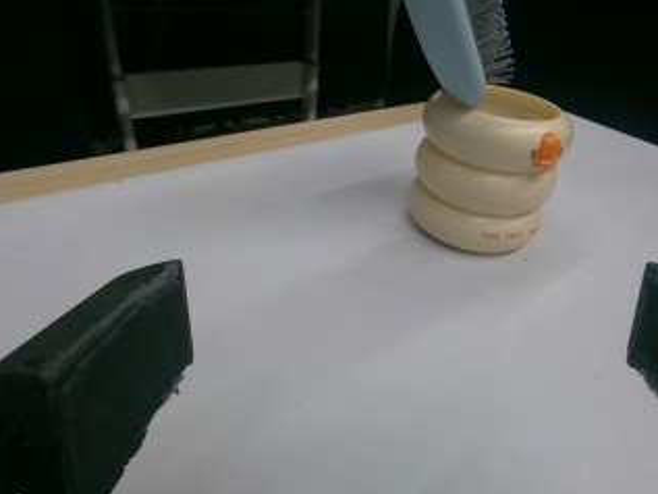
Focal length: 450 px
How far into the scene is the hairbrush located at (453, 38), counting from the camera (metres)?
I'd estimate 0.239 metres.

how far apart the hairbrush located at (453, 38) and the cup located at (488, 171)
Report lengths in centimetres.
They're about 8.6 centimetres apart.

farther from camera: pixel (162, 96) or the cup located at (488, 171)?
Pixel (162, 96) lies farther out.

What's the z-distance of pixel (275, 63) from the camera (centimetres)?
Roughly 176.9 centimetres.

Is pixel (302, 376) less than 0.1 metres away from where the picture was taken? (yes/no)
No.

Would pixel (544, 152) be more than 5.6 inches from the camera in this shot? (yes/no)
Yes.

